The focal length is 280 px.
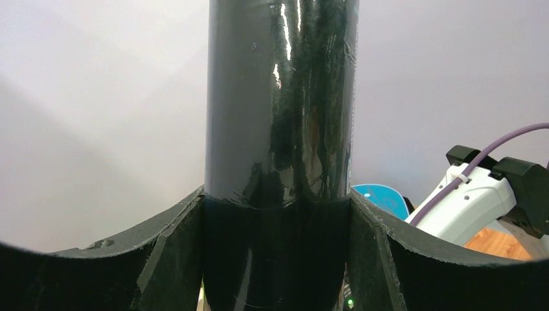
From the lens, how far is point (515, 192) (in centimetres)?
30.4

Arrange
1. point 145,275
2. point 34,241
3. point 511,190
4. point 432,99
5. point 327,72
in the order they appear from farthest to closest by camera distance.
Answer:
1. point 432,99
2. point 34,241
3. point 511,190
4. point 327,72
5. point 145,275

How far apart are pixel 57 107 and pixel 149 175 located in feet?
0.86

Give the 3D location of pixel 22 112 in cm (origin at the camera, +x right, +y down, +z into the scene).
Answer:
(-55.6, -10.0, 59.9)

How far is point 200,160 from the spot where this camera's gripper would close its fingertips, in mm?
743

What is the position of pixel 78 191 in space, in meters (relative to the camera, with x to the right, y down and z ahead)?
(-0.493, 0.081, 0.679)

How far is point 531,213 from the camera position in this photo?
308mm

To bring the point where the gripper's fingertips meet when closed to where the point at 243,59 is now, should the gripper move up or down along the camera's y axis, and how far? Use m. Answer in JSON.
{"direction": "up", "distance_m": 0.052}

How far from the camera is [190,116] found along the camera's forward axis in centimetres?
81.7

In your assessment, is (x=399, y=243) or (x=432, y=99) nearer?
(x=399, y=243)

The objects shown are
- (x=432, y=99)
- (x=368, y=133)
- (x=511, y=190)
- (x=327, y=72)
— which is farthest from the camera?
(x=368, y=133)

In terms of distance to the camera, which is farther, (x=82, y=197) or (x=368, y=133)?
(x=368, y=133)

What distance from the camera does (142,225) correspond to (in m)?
0.09

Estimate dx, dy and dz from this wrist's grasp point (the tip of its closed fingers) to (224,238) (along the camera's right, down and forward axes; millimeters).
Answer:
(-19, 12, -45)

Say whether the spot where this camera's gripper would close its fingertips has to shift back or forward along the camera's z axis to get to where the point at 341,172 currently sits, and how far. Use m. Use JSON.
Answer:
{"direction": "back", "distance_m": 0.042}

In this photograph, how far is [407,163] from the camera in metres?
1.01

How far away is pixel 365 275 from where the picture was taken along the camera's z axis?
10.1 cm

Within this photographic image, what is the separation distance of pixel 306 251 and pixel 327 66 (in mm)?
66

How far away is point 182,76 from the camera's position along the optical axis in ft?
2.59

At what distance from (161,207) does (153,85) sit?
0.34 meters

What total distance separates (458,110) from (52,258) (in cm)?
98.1

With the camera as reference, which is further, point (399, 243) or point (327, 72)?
point (327, 72)

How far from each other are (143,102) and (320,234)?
29.95 inches

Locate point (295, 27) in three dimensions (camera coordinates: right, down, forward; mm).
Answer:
(5, -44, 93)

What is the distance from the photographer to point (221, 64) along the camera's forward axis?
10.2cm

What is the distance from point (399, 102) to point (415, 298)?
3.285ft

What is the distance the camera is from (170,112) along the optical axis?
783 mm
